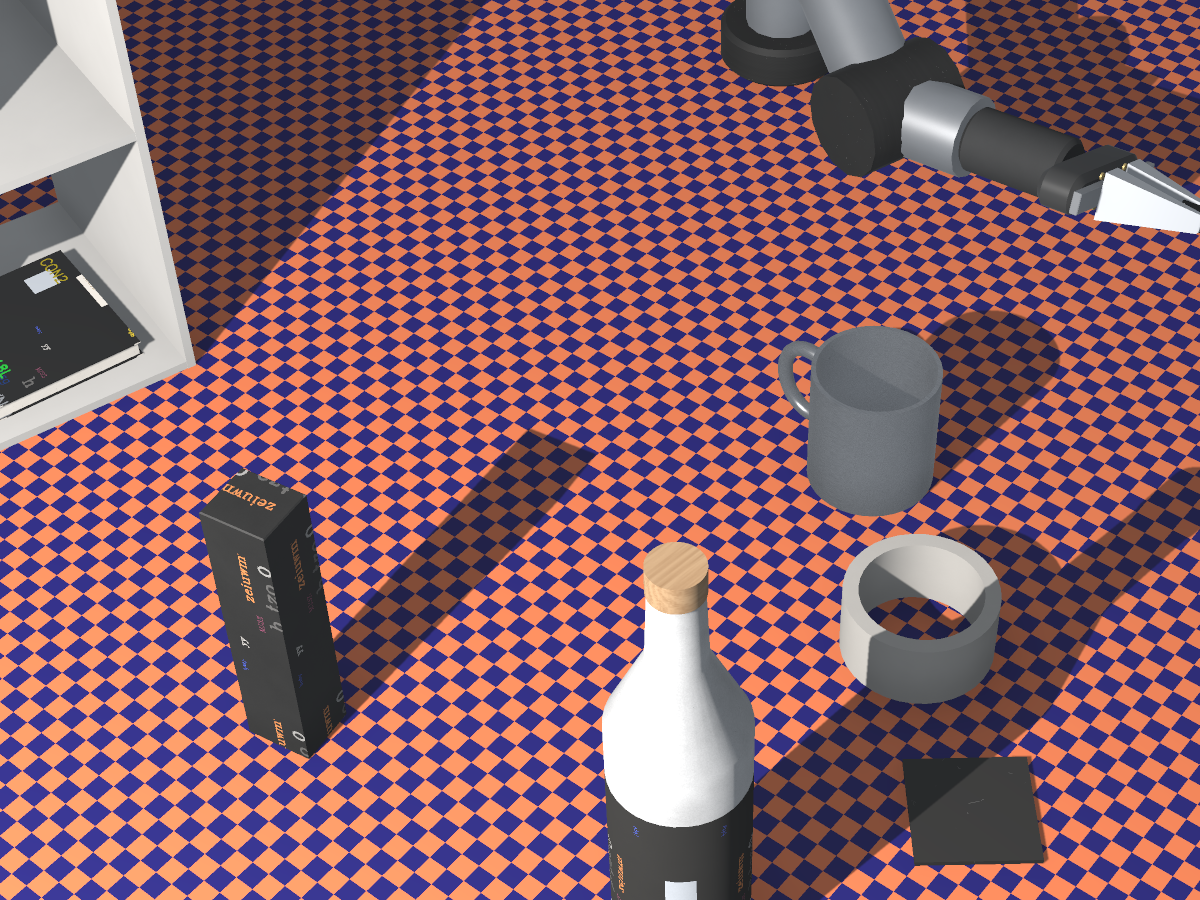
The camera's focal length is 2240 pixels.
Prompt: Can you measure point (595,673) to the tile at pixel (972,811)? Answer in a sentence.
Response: I get 24 cm.

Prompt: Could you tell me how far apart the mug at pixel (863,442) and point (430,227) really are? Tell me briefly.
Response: About 43 cm.

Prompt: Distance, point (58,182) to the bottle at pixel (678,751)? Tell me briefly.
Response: Roughly 83 cm.

